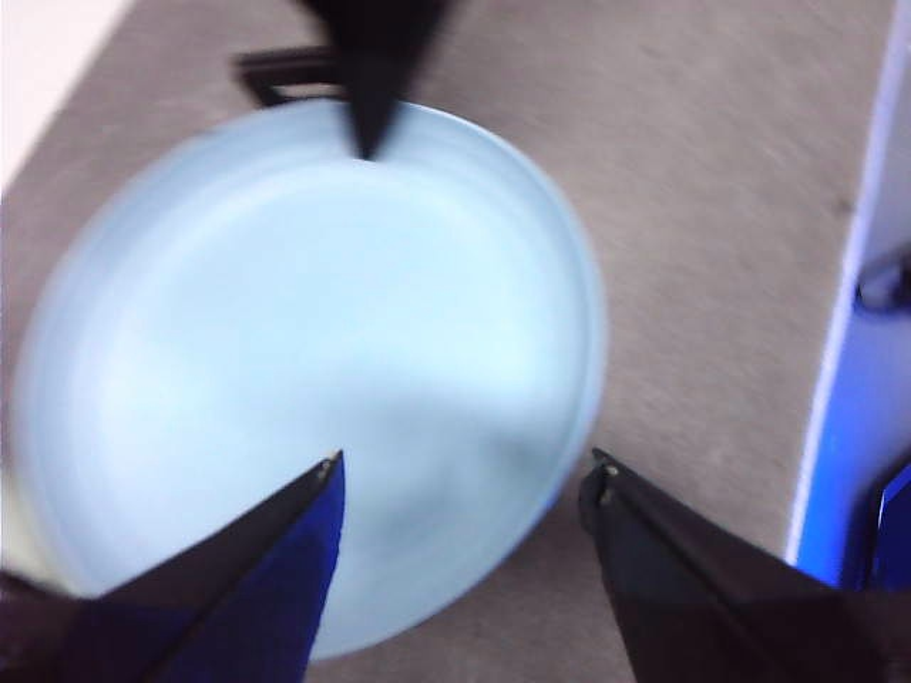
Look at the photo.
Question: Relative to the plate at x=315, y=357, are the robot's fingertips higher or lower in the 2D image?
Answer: Lower

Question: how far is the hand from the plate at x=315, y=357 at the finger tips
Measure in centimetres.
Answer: Approximately 12.8 centimetres

